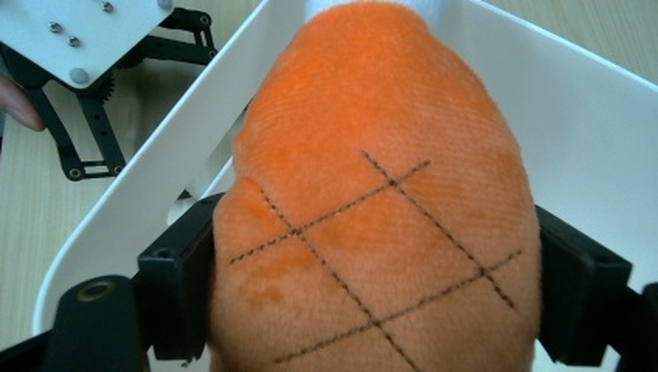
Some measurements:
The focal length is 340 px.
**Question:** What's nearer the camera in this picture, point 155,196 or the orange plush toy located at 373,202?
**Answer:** Pretty sure it's the orange plush toy located at 373,202.

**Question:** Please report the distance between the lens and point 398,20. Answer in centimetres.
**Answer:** That's 6.8 cm.

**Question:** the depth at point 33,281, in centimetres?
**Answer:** Depth: 23.6 cm.

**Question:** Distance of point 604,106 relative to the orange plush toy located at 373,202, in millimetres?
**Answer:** About 143 mm.

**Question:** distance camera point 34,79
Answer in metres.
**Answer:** 0.178 m.

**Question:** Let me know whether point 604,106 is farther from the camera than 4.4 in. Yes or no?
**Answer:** yes

